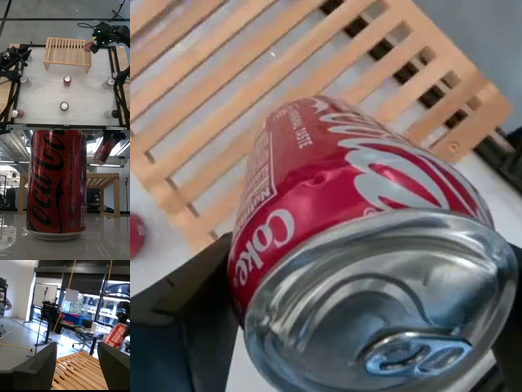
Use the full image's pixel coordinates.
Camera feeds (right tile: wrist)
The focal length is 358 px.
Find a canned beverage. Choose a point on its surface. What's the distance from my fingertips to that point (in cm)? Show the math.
Where the fingertips would meet: pixel (356, 257), depth ≈ 10.9 cm
Canned beverage: pixel (356, 235), depth ≈ 6.7 cm
Ahead = object depth - fingertip depth = 6.7 - 10.9 = -4.2 cm
Right of the fingertips ≈ -0.4 cm
Down from the fingertips ≈ -1.1 cm
Total distance = √(ahead² + right² + down²) = √((-4.2)² + (-0.4)² + (-1.1)²) = 4.4 cm
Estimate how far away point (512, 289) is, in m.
0.076
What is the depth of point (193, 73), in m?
0.285
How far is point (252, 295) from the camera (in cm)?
7.3
